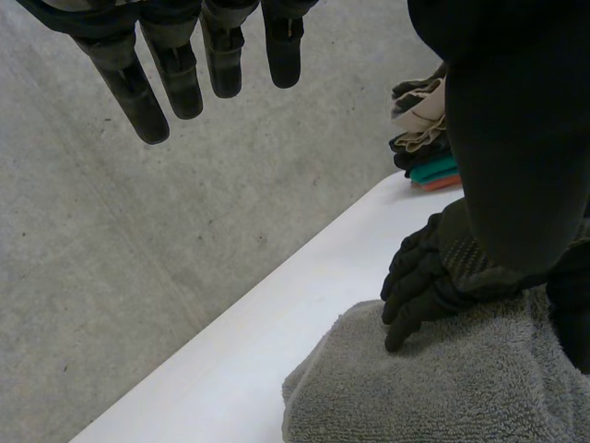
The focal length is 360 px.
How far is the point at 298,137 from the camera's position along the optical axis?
876 mm

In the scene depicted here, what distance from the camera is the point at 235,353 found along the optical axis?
1.777 ft

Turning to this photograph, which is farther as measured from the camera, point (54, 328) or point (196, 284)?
point (196, 284)

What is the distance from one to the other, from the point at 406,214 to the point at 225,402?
446mm

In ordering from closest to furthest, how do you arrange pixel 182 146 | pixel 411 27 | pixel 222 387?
pixel 222 387
pixel 182 146
pixel 411 27

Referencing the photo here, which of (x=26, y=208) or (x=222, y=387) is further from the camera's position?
(x=26, y=208)

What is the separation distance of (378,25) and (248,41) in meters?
0.453

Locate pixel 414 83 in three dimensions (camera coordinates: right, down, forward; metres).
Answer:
(0.202, -0.241, 0.615)

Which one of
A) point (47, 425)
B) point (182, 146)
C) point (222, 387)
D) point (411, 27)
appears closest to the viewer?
point (222, 387)

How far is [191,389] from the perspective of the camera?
0.517m

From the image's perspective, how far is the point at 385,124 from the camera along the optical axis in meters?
1.043

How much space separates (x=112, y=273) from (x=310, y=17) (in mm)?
770

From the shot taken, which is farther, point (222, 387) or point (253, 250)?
point (253, 250)

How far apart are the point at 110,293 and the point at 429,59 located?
1140 millimetres

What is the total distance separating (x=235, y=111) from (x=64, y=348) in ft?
1.817

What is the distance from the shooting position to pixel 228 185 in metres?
0.768

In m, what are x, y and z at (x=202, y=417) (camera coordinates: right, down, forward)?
(-0.114, 0.235, 0.438)

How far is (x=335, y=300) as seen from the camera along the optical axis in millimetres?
525

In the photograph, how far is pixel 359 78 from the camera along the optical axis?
1.000m

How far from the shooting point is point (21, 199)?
575 mm

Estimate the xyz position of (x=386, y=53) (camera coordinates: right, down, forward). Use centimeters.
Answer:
(26.9, -50.7, 106.4)

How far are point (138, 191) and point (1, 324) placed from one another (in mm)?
293

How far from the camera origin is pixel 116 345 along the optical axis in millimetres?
632
